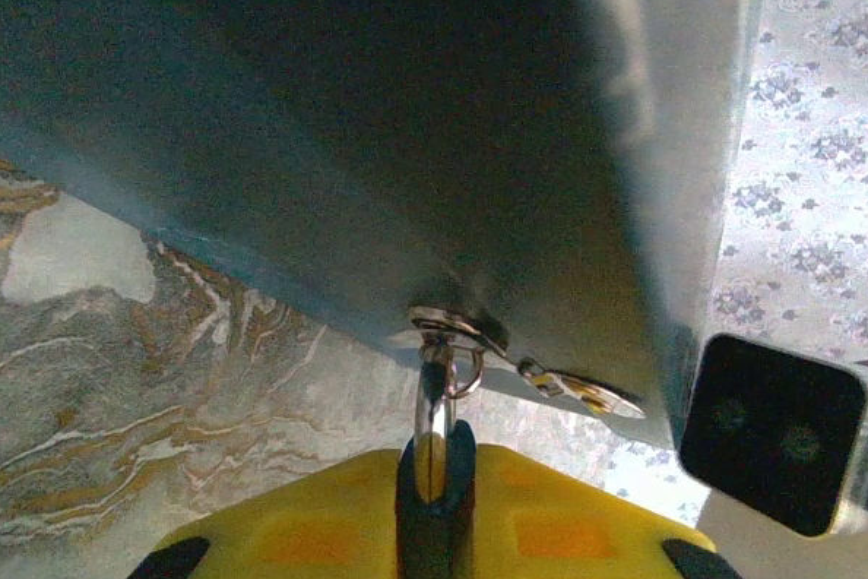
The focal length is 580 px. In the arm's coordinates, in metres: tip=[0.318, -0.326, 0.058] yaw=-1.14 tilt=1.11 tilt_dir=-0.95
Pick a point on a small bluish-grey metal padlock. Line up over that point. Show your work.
Small bluish-grey metal padlock: pixel (434, 411)
Where the gripper would land: (242, 419)
Gap right in the picture ≈ -0.005 m (measured parallel to the ground, though from here the point appears right of the landing spot)
Gap up in the picture ≈ 0.016 m
Picture right, in the arm's axes = (cos(yaw), sin(yaw)) = (cos(-1.14), sin(-1.14)) = (0.418, -0.909)
Picture up, in the arm's axes = (-sin(yaw), cos(yaw)) = (0.909, 0.418)
Move = gap right × picture right + gap up × picture up = -0.005 × (0.418, -0.909) + 0.016 × (0.909, 0.418) = (0.012, 0.011) m
Target = tip + move = (0.318, -0.326) + (0.012, 0.011) = (0.330, -0.315) m
Distance to move = √(0.012² + 0.011²) = 0.016 m
Lined up before the move (within 0.02 m)? 0.016 < 0.02, so yes
